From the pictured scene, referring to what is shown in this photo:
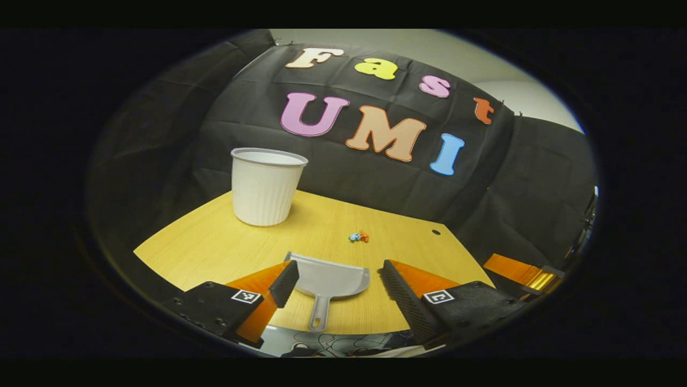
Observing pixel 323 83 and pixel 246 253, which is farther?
pixel 323 83

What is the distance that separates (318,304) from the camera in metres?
0.230

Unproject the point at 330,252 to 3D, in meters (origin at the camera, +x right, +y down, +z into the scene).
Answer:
(-0.031, 0.159, 0.407)

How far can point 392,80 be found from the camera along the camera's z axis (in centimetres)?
53.7

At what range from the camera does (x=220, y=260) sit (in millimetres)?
257

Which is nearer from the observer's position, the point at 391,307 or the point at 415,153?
the point at 391,307

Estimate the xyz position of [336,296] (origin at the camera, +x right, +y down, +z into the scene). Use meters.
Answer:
(-0.011, 0.204, 0.260)

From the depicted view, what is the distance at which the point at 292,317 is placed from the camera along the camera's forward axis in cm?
19.9

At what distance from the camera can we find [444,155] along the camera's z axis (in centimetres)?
66.0

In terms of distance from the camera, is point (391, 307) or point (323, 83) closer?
point (391, 307)

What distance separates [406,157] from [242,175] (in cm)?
60.8

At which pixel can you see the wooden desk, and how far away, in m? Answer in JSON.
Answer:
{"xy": [225, 242], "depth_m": 0.313}

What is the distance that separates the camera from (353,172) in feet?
2.270

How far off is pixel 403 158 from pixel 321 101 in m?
0.423

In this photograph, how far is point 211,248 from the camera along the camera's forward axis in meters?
0.274

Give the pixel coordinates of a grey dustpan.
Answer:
(329, 279)

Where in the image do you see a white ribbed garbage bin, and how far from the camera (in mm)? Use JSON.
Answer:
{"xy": [265, 185], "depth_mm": 350}

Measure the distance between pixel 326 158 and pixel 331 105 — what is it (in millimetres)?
247

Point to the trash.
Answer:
[358,236]

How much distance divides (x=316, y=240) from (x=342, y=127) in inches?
18.77

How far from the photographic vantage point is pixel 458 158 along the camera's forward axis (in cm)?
66.2
